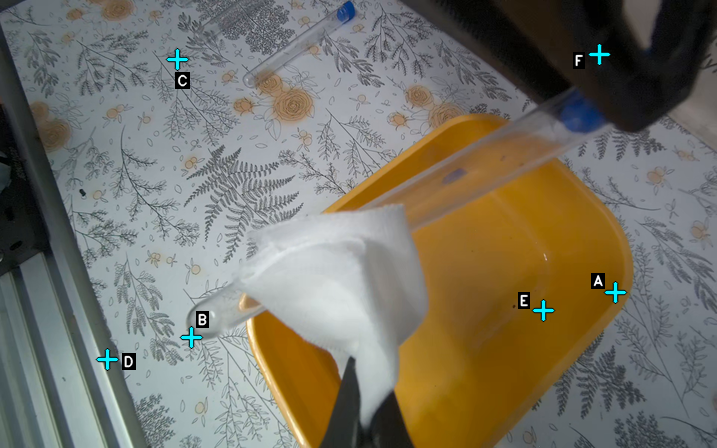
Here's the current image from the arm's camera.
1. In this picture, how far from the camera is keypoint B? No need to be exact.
approx. 0.22 meters
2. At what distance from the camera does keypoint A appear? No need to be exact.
approx. 0.16 meters
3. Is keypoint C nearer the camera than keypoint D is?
no
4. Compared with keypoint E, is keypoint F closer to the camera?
yes
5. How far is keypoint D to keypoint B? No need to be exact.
approx. 0.07 meters
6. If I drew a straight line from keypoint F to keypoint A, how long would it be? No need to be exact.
approx. 0.17 meters
